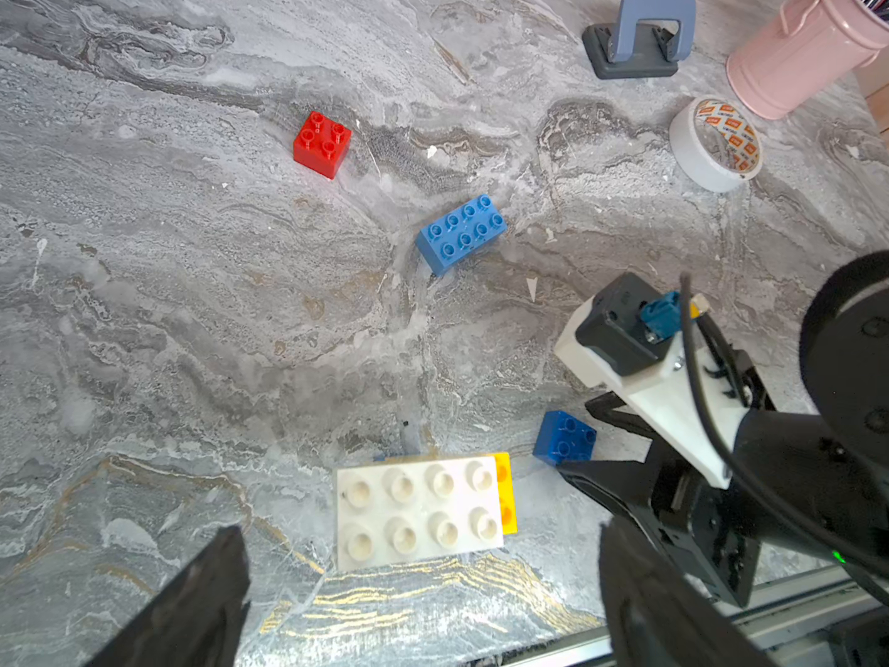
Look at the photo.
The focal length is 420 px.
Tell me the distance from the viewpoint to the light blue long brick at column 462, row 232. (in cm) ~30.7 cm
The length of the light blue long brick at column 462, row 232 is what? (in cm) ~6.6 cm
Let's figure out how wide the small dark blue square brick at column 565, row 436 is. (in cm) ~3.9 cm
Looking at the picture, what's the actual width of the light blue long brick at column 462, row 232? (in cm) ~3.2 cm
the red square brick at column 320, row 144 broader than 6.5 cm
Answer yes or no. no
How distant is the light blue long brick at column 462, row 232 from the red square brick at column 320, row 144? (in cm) ~11.6 cm
